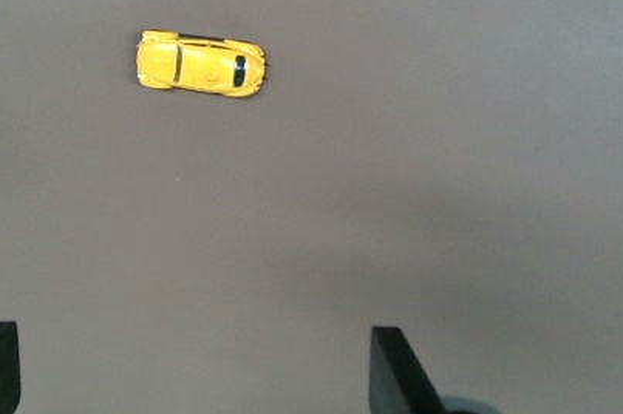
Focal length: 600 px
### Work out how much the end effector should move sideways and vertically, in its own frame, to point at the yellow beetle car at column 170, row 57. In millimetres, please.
Move the gripper 41mm left and 73mm up.

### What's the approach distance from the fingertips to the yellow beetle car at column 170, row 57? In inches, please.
The yellow beetle car at column 170, row 57: 13.0in.

